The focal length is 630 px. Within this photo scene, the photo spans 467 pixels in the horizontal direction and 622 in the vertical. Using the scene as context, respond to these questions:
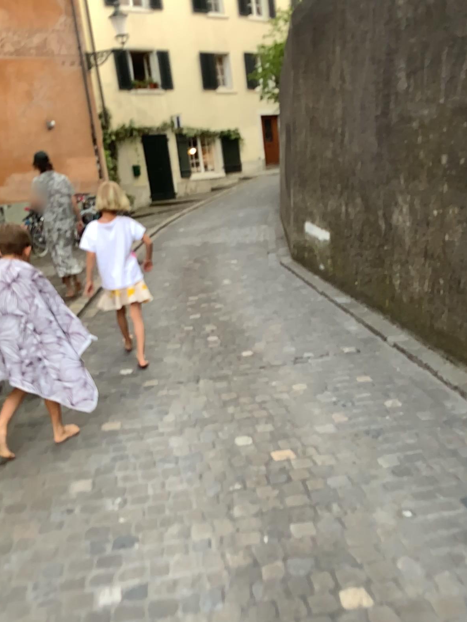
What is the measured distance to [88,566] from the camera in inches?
87.8

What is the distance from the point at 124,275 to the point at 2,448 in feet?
5.13

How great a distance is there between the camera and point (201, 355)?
4.46m

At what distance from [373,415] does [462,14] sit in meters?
2.27

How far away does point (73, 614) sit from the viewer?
2.00 metres

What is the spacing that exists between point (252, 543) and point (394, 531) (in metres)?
0.53

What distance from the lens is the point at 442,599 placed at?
6.35 feet

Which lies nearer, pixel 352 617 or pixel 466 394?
pixel 352 617

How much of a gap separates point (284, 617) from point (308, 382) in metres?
1.99

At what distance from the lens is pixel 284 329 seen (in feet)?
16.1

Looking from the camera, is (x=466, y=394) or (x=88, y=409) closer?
(x=88, y=409)

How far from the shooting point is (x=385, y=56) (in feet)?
15.0

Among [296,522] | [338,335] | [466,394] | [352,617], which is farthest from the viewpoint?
[338,335]

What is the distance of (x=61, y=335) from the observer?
306cm

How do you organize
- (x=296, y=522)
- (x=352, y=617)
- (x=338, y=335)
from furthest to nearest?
(x=338, y=335) > (x=296, y=522) > (x=352, y=617)

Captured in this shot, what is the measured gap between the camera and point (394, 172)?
4.53 metres

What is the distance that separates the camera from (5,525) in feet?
8.33

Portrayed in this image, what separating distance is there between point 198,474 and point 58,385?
2.60ft

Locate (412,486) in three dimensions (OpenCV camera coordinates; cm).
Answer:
(74, 73, 258)

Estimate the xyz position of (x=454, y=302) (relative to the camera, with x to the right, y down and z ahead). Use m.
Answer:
(1.32, -0.05, 3.76)

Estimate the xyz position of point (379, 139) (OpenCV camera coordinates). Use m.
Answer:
(1.10, -1.29, 4.77)

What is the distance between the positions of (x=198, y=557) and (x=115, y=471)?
31.8 inches

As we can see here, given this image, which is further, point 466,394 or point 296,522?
point 466,394
